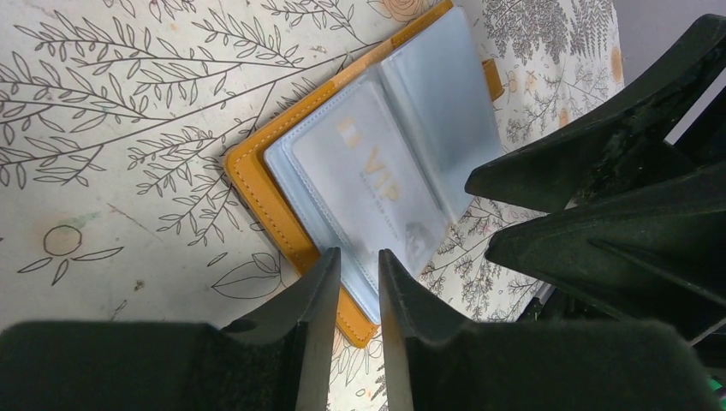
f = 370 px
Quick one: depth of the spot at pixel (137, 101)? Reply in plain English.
Roughly 11.0 centimeters.
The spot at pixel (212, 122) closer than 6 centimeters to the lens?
No
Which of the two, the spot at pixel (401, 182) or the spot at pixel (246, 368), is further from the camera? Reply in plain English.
Farther: the spot at pixel (401, 182)
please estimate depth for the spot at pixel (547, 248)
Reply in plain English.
Approximately 13.6 centimeters.
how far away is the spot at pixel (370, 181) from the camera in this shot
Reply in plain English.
It's roughly 15.9 centimeters from the lens.
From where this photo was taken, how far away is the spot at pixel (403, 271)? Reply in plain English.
Depth: 11.5 centimeters.
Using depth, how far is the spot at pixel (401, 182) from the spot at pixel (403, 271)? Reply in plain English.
About 6.5 centimeters apart.
